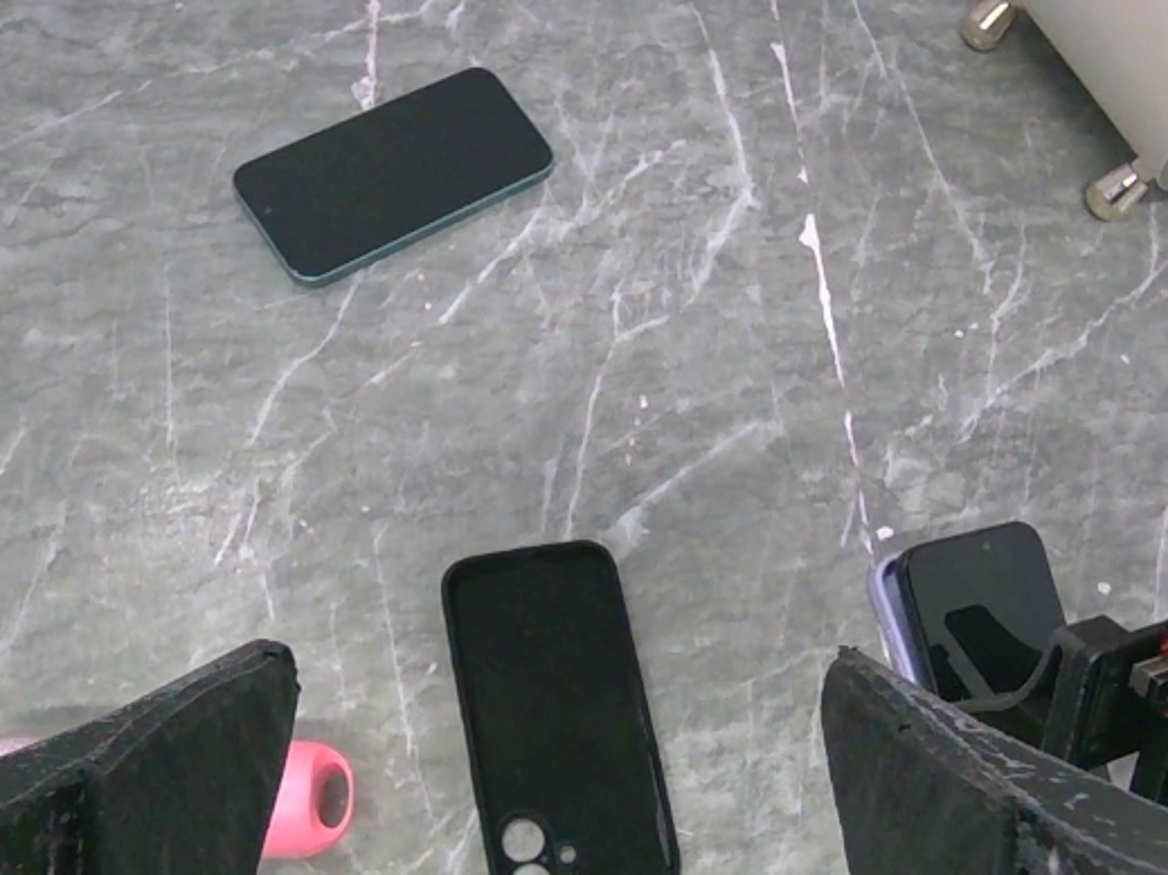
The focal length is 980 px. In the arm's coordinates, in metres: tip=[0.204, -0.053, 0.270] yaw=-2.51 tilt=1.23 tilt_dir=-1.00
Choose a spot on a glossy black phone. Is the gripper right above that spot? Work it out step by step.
Glossy black phone: pixel (984, 612)
Where the gripper would land: (471, 800)
Offset right in the image ≈ 0.224 m
Offset up in the image ≈ 0.085 m
Image right, in the arm's axes = (cos(yaw), sin(yaw)) = (cos(-2.51), sin(-2.51)) = (-0.807, -0.590)
Image up, in the arm's axes = (-sin(yaw), cos(yaw)) = (0.590, -0.807)
Move = offset right × image right + offset up × image up = 0.224 × (-0.807, -0.590) + 0.085 × (0.590, -0.807) = (-0.131, -0.201) m
New position = tip + move = (0.204, -0.053) + (-0.131, -0.201) = (0.073, -0.254) m
Distance to move = √((-0.131)² + (-0.201)²) = 0.240 m
Lined up (within 0.02 m)? 0.240 ≥ 0.02, so no
